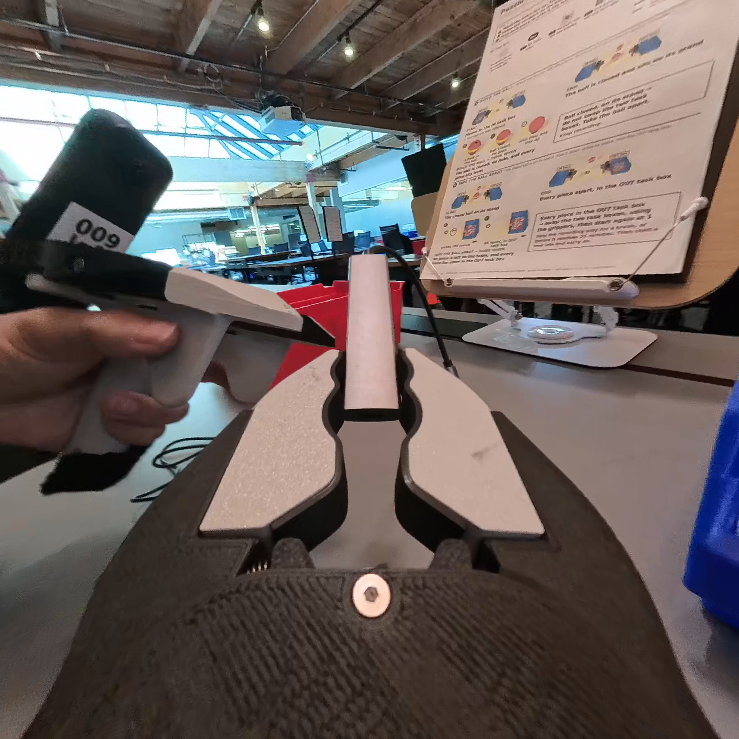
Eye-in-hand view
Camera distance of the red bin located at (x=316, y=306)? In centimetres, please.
Its depth is about 42.5 centimetres.
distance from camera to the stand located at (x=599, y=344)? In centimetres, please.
Approximately 43.6 centimetres.
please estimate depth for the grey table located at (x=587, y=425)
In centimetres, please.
The depth is 27.8 centimetres.
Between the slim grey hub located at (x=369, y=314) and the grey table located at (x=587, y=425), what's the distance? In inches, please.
Approximately 9.7 inches.
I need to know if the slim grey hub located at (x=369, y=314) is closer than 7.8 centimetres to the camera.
nope
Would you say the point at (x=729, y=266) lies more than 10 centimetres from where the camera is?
yep
